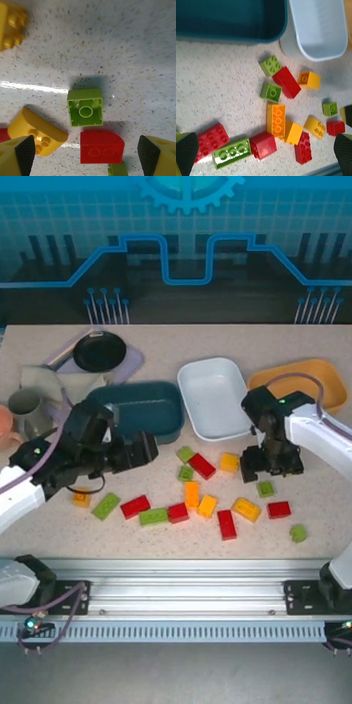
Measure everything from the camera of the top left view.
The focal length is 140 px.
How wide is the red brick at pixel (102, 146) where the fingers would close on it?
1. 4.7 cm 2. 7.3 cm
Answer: 1
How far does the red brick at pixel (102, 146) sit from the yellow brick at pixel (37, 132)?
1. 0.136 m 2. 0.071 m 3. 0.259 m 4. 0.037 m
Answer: 2
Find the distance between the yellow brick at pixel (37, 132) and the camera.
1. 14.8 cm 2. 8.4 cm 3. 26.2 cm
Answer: 1
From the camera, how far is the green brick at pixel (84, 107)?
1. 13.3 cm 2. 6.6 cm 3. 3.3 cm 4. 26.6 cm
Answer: 1
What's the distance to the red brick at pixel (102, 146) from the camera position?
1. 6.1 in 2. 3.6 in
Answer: 1
